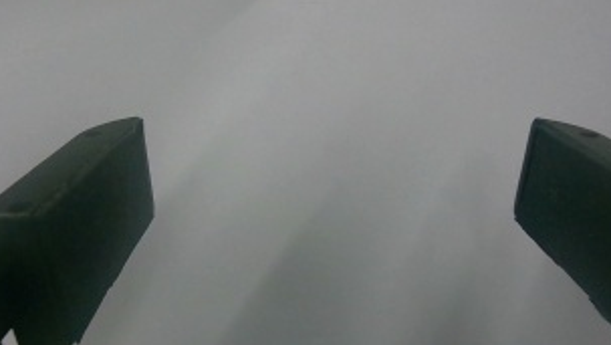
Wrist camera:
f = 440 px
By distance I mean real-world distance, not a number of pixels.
Q1. What's the straight distance from pixel (577,69) over to pixel (273,192)?
A1. 0.115 m

Q2. What is the depth separation between pixel (161,289) and pixel (577,69), the farther of the two?
A2. 0.020 m

Q3. Is pixel (569,45) nearer the camera than pixel (426,197), or is it the reverse?
A3. pixel (426,197)

